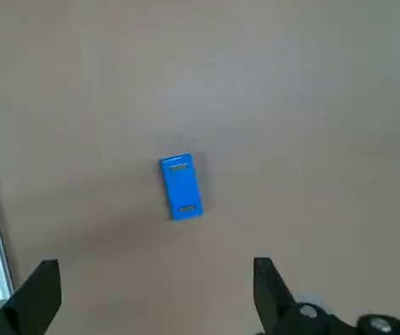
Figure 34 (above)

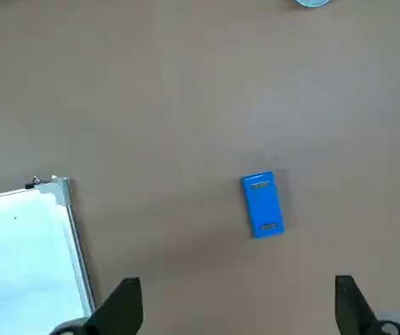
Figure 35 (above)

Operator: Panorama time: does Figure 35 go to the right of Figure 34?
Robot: no
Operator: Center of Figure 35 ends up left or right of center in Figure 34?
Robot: left
